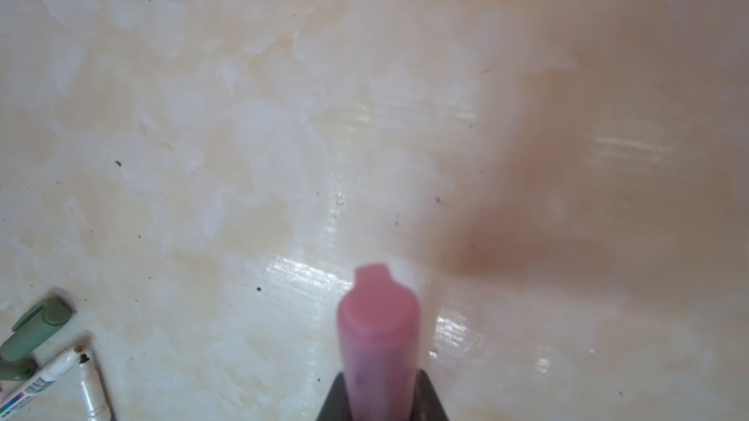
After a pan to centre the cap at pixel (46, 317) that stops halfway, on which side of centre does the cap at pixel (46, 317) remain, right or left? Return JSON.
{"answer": "left"}

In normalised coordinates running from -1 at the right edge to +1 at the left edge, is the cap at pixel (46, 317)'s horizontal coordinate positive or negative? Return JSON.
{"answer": "positive"}

